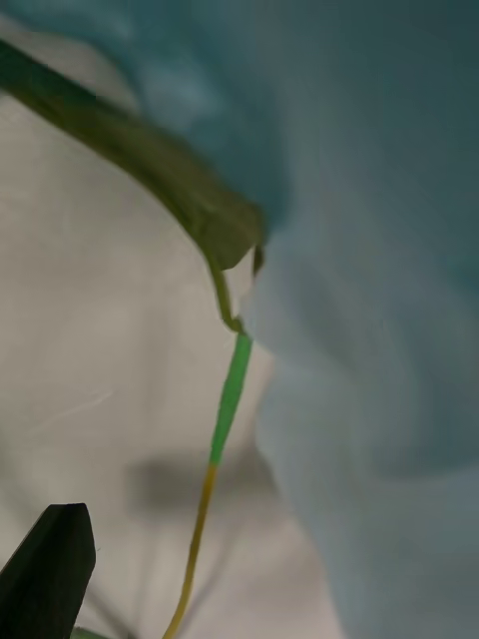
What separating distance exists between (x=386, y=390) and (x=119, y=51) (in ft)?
0.354

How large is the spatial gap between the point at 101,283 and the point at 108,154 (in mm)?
33

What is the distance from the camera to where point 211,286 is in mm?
106

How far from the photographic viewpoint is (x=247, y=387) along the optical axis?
0.376 ft

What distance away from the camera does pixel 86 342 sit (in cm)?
11.0

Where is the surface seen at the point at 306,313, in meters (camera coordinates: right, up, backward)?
(0.019, 0.002, -0.103)

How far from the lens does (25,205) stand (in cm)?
9.9

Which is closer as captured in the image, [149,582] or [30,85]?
[30,85]

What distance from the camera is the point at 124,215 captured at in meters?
0.100

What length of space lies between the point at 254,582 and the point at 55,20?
173mm

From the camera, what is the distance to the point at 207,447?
12.0 centimetres

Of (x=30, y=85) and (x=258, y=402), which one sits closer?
(x=30, y=85)

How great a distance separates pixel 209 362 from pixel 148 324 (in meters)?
0.020

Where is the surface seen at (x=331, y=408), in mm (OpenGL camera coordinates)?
(28, -25, -111)

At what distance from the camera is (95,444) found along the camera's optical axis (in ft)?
0.390

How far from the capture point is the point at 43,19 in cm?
8.9

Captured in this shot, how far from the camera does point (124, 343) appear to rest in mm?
110

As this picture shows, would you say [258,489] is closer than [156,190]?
No

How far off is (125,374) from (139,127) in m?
0.065

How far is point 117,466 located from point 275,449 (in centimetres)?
4.9

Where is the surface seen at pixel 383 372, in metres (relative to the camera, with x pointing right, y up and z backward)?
(0.041, -0.014, -0.107)
